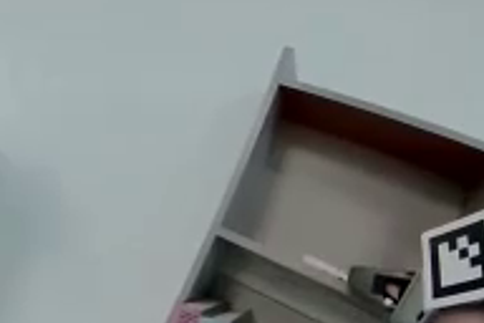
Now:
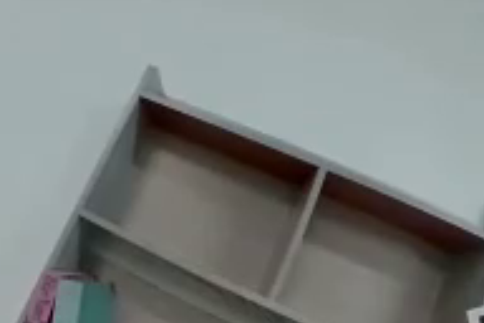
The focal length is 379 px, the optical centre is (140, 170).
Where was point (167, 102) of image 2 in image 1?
[311, 89]
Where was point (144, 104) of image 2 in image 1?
[284, 93]
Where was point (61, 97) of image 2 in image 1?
[173, 94]
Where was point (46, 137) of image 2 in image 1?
[160, 141]
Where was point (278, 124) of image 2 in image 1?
[433, 110]
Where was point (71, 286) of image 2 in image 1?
out of view
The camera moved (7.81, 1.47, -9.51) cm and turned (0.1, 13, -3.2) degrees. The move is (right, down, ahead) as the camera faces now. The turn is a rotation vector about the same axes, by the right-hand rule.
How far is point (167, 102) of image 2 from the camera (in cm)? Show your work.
Match in image 1: (311, 89)
Lens distortion: too large to triangulate
Depth ≈ 59.7 cm
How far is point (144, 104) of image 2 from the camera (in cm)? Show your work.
Match in image 1: (284, 93)
Lens distortion: too large to triangulate
Depth ≈ 63.1 cm
